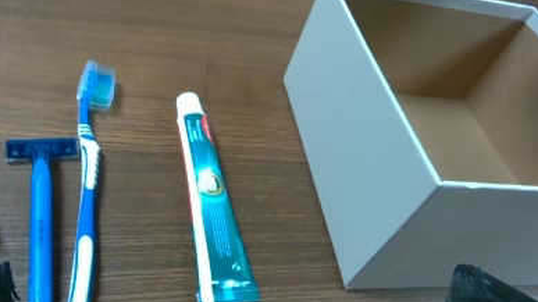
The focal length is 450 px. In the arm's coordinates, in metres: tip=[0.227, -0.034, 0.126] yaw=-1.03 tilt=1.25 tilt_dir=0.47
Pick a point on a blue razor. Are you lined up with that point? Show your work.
Blue razor: pixel (27, 151)
Spot straight below the gripper: below the image
Error right in the image: about -0.096 m
Error up in the image: about 0.136 m
Image right, in the arm's axes = (cos(yaw), sin(yaw)) = (cos(-1.03), sin(-1.03)) = (0.515, -0.857)
Image up, in the arm's axes = (-sin(yaw), cos(yaw)) = (0.857, 0.515)
Move = error right * image right + error up * image up = -0.096 * (0.515, -0.857) + 0.136 * (0.857, 0.515) = (0.067, 0.152) m
Goal = tip + move = (0.227, -0.034) + (0.067, 0.152) = (0.294, 0.118) m
Length of the move = sqrt(0.067^2 + 0.152^2) = 0.166 m
Lined up (within 0.02 m)? 0.166 >= 0.02, so no
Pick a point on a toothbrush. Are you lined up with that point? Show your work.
Toothbrush: pixel (98, 77)
Spot straight below the gripper: below the image
Error right in the image: about -0.070 m
Error up in the image: about 0.209 m
Image right, in the arm's axes = (cos(yaw), sin(yaw)) = (cos(-1.03), sin(-1.03)) = (0.515, -0.857)
Image up, in the arm's axes = (-sin(yaw), cos(yaw)) = (0.857, 0.515)
Move = error right * image right + error up * image up = -0.070 * (0.515, -0.857) + 0.209 * (0.857, 0.515) = (0.143, 0.168) m
Goal = tip + move = (0.227, -0.034) + (0.143, 0.168) = (0.370, 0.134) m
Length of the move = sqrt(0.143^2 + 0.168^2) = 0.221 m
Lined up (within 0.02 m)? 0.221 >= 0.02, so no
